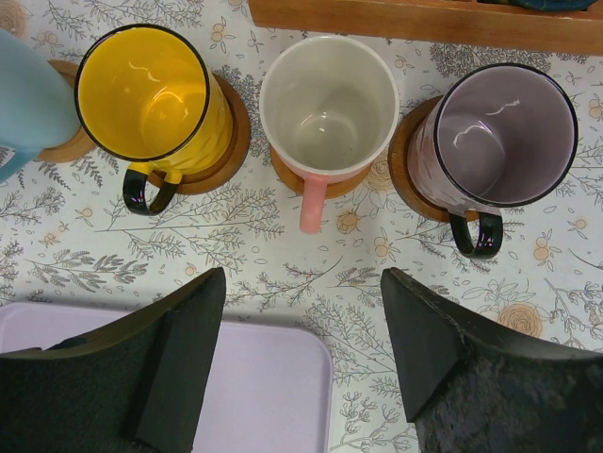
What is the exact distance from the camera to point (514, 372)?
56 mm

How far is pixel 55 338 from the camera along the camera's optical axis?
0.32 m

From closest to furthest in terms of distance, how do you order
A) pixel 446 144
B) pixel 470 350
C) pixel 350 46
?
pixel 470 350
pixel 350 46
pixel 446 144

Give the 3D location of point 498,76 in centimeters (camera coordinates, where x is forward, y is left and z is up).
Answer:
(23.4, -12.4, 9.8)

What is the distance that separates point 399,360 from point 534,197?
160 mm

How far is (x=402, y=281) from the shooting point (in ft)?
0.40

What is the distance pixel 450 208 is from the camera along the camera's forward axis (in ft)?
0.93

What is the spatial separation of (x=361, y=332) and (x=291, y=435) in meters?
0.11

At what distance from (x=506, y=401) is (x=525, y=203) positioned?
200 mm

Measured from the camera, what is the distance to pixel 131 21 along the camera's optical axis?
0.33 metres

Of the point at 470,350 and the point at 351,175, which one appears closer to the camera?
the point at 470,350

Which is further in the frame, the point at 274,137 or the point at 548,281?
the point at 548,281

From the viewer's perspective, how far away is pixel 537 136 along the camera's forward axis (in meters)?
0.25

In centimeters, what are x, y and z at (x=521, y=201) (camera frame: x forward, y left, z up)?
(22.4, -13.3, 1.8)

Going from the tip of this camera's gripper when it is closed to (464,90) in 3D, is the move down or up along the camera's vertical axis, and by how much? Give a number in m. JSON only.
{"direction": "up", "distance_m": 0.112}

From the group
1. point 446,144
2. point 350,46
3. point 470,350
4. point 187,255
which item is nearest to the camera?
point 470,350

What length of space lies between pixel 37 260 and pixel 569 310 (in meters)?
0.47

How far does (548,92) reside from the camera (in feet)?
0.75

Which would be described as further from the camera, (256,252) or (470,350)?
(256,252)

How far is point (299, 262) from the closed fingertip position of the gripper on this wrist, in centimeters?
17.5

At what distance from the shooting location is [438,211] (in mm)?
309

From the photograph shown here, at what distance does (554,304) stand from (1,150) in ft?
1.68

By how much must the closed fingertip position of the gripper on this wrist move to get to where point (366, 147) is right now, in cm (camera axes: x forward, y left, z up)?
(13.7, -4.8, 8.3)

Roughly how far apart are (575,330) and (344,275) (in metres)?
0.21

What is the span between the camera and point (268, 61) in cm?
32.4

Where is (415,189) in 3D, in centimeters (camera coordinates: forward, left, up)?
(30.8, -9.2, 3.5)

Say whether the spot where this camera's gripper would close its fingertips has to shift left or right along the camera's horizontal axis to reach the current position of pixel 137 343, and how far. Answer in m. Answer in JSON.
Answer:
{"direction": "left", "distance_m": 0.034}
